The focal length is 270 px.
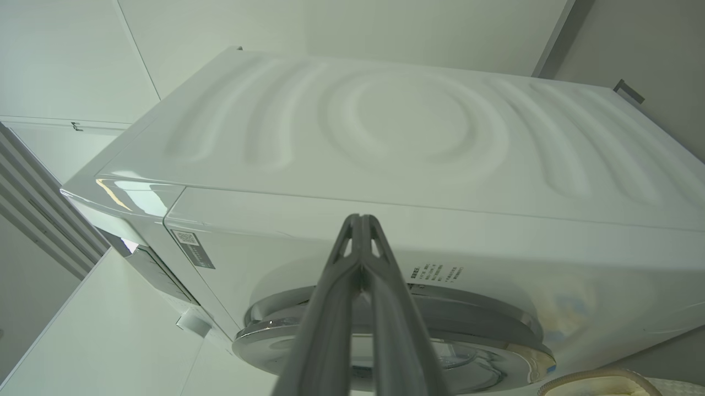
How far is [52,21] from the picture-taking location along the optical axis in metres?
0.681

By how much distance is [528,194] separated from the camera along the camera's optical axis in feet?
0.959

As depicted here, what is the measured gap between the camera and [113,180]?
0.266 metres

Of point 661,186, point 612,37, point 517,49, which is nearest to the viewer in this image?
point 661,186

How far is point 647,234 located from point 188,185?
46.0 cm

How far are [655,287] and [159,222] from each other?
1.520 ft

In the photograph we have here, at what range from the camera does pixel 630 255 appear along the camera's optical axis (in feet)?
0.798

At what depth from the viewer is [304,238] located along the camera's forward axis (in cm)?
23.7

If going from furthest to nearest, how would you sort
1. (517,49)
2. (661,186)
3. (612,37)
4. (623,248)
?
1. (517,49)
2. (612,37)
3. (661,186)
4. (623,248)

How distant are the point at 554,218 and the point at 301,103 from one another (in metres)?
0.338

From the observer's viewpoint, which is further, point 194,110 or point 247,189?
point 194,110

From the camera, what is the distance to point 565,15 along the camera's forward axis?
0.587 meters

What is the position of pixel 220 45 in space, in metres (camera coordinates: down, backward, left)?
(-0.389, -0.695, 0.339)

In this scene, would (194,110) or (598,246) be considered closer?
(598,246)

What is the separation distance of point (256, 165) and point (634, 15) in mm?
742

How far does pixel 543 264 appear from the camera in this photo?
0.786 ft

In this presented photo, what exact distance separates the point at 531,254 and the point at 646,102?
47.0 cm

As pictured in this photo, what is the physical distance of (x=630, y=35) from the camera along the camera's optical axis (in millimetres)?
496

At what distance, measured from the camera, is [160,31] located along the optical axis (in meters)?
0.674

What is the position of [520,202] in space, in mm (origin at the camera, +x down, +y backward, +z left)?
(6, -283, -175)

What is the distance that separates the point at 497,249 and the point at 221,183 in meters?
0.270

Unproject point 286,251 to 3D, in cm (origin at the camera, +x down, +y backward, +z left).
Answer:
(5.0, -25.0, 6.0)
